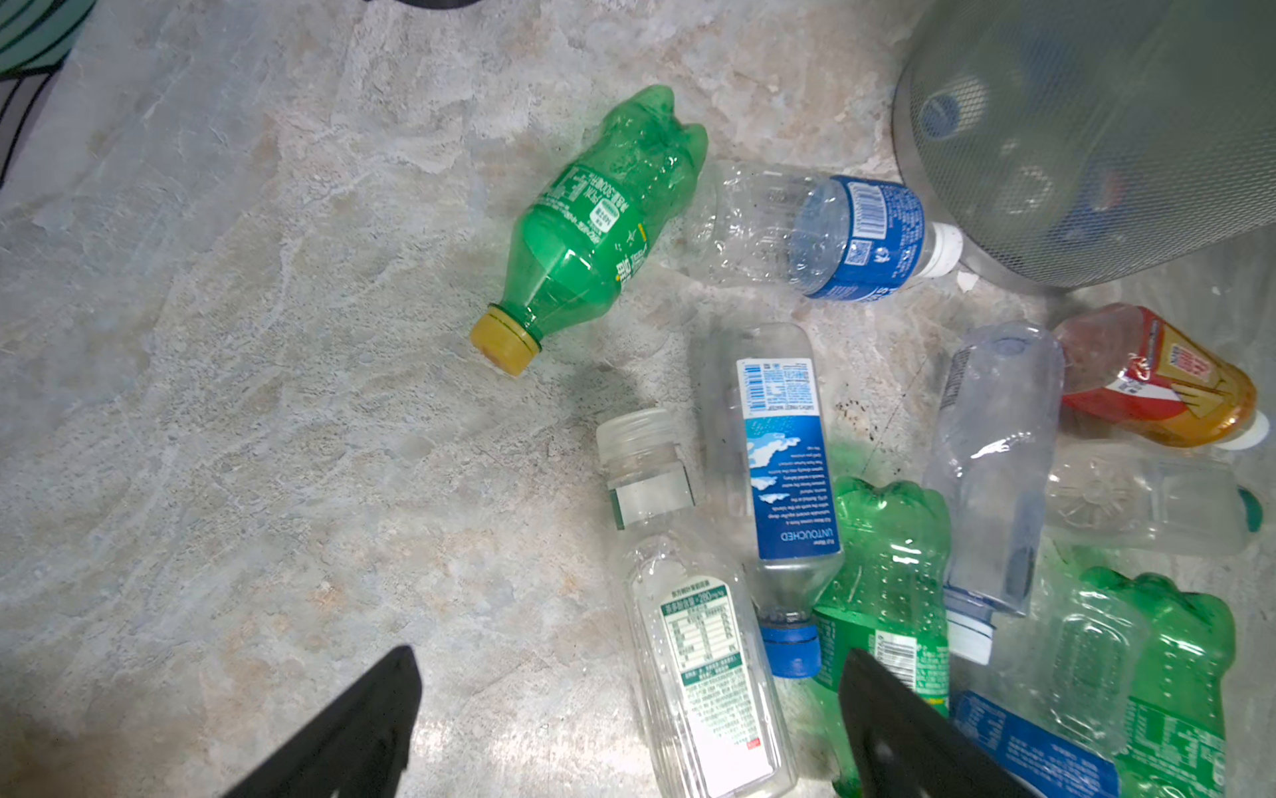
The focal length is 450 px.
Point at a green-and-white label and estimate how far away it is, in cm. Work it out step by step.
Location: (706, 650)
Edges: (681, 692), (747, 676)
Size in the image = √((747 − 681)² + (692 − 676)²) = 68 px
Real size ≈ 2.8 cm
Distance from the camera = focal length × real size / size in the image = 450 × 2.8 / 68 = 18.5 cm
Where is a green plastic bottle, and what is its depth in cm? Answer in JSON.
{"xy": [879, 608], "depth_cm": 21.0}
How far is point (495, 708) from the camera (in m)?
0.221
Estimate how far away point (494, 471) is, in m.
0.240
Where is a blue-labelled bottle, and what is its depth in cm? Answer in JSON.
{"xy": [759, 400], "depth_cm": 21.8}
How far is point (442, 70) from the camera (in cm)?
27.3
